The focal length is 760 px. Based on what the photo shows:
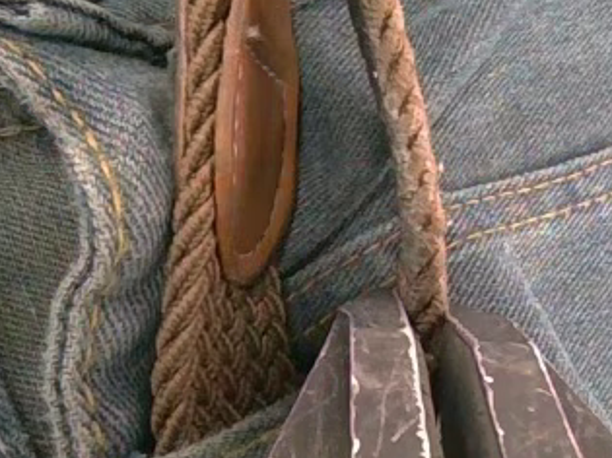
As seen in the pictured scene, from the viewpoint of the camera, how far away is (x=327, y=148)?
127 mm

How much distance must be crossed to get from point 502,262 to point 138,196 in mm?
66

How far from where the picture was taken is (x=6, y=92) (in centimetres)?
11.2

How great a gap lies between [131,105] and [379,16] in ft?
0.12

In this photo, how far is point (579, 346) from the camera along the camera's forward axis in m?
0.13

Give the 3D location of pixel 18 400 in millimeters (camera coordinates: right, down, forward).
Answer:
(-38, 23, 104)

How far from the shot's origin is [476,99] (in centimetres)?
14.2

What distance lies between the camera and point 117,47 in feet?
0.38

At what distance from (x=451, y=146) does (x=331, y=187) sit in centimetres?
2.6

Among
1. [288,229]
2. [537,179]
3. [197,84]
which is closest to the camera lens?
[197,84]

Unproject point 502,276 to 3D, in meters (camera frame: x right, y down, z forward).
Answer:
(0.034, 0.008, 0.132)

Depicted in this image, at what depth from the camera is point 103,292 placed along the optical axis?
9.6 cm

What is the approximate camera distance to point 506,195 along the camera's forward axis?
0.14 meters

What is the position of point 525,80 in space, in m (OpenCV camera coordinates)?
(0.043, -0.029, 0.146)

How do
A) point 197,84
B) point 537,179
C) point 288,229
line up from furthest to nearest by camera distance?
point 537,179 → point 288,229 → point 197,84

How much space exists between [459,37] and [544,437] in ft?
0.32

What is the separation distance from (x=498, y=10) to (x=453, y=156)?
34 millimetres

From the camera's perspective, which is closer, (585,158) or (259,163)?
(259,163)

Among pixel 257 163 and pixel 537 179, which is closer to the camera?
pixel 257 163

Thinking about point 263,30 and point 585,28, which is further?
point 585,28

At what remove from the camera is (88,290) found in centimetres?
9.6

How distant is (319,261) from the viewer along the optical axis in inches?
4.80
